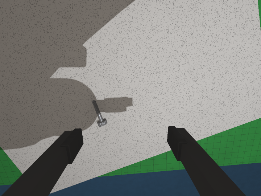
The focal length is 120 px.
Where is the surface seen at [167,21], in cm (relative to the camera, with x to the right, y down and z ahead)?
(6.6, -13.6, 20.7)

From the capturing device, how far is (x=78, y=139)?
3.92 inches

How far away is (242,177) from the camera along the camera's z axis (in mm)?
1482

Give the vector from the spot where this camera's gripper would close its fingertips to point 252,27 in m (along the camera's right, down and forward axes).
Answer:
(0.228, -0.164, 0.104)

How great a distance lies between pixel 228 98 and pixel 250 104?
0.180ft

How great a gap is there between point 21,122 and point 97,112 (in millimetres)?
164

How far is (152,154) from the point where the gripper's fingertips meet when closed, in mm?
202

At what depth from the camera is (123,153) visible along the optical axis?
273 mm

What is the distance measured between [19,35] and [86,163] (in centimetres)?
28.8

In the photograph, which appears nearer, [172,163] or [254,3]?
[254,3]

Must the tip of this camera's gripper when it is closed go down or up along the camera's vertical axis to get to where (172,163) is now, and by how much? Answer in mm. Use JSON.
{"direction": "down", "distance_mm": 125}

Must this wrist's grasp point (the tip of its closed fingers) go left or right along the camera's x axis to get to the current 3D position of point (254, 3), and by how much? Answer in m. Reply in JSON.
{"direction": "right", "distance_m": 0.220}

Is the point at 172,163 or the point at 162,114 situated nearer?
the point at 162,114

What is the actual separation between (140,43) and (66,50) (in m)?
0.135

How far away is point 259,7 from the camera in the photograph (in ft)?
0.680

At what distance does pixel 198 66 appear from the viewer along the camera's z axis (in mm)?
229

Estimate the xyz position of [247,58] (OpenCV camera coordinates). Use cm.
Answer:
(22.7, -7.6, 22.8)

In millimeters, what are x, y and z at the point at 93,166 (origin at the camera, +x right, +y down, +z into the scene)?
(-88, 163, 279)

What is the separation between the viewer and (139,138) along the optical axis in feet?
0.868

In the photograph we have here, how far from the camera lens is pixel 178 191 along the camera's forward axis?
4.943 feet

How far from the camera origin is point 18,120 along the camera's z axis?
244 mm

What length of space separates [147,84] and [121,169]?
214 mm

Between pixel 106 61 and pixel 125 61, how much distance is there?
0.119 ft

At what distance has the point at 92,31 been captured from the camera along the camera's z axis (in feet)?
0.679

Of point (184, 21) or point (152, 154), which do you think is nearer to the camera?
point (184, 21)
